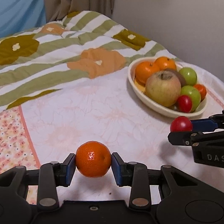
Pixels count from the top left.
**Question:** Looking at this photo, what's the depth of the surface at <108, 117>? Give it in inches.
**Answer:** 11.3 in.

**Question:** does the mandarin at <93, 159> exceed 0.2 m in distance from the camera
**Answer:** No.

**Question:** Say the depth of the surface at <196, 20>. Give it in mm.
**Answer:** 771 mm.

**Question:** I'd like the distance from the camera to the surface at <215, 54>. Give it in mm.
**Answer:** 792 mm.

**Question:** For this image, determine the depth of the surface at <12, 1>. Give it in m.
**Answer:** 0.850 m.

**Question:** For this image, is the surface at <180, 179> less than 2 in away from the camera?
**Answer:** No.

